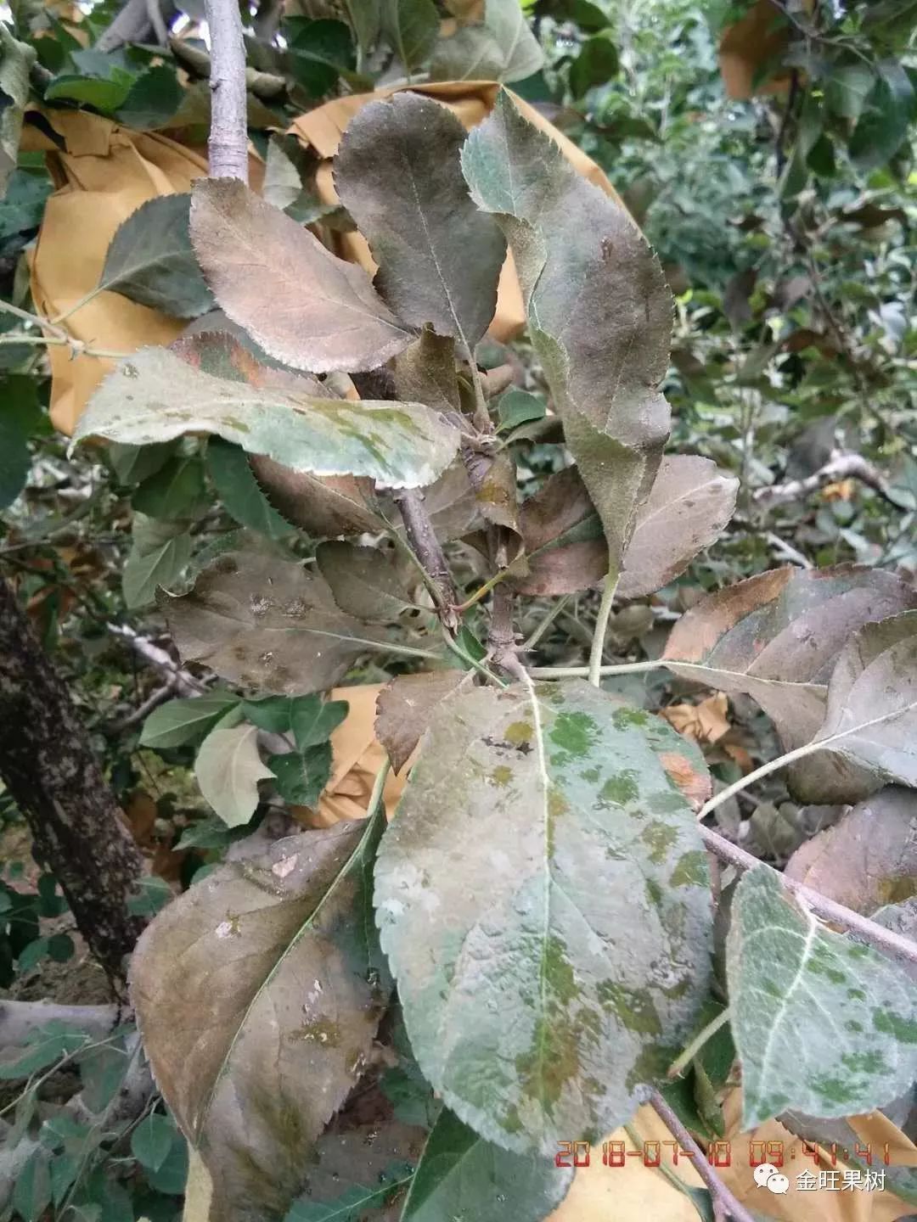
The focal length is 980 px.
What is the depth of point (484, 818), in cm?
13.7
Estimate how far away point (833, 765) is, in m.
0.183
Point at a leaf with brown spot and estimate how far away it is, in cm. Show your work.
Position in the image: (583, 311)
Edges: (503, 91), (616, 574)
Size in the image = √((616 - 503)² + (574 - 91)²) = 496 px
Physical size ≈ 8.1 cm
Distance = focal length · physical size / size in the image = 980 · 8.1 / 496 = 16.0 cm
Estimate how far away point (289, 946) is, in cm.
16.9
